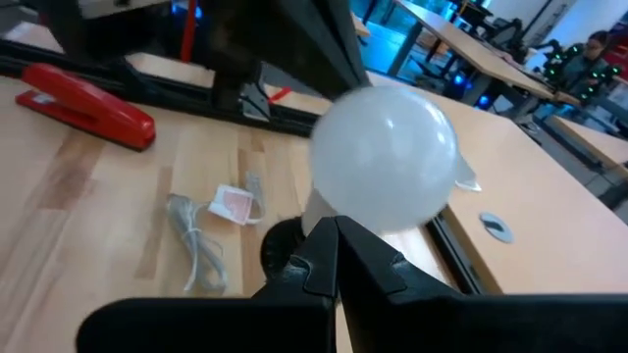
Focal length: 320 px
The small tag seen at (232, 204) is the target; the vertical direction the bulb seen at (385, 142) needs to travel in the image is down.
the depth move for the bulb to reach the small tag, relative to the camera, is farther
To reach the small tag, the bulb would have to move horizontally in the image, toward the left.
